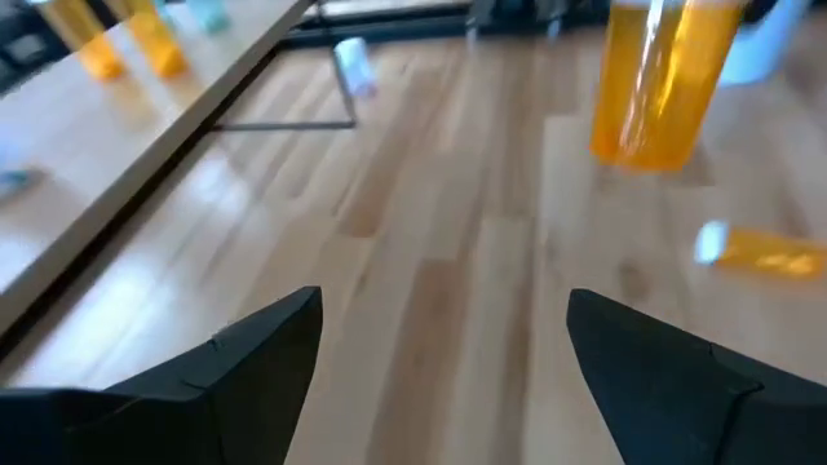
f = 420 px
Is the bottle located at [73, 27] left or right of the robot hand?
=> left
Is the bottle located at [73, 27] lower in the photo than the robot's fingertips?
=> no
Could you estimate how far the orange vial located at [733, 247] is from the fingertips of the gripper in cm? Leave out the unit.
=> 25.6
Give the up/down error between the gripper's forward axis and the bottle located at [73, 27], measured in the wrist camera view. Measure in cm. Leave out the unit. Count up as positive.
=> 9.3
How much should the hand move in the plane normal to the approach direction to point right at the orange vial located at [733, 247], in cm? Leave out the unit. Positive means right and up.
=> [19.7, -4.4]
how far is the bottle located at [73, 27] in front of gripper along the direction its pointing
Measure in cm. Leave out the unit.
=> 22.4
